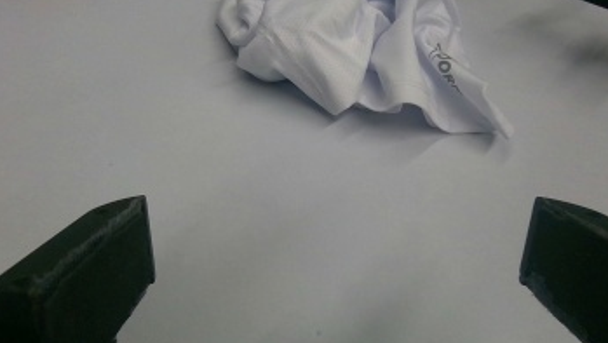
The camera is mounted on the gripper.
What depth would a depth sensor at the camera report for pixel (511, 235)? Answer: Looks like 7.7 inches.
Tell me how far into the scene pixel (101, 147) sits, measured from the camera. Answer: Looks like 7.6 inches.
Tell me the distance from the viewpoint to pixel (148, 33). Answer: The camera is 10.9 inches from pixel (148, 33).
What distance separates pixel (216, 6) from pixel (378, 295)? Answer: About 10.8 inches.
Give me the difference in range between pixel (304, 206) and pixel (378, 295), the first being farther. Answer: Roughly 1.1 inches.
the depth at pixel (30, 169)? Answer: Estimated at 7.0 inches.
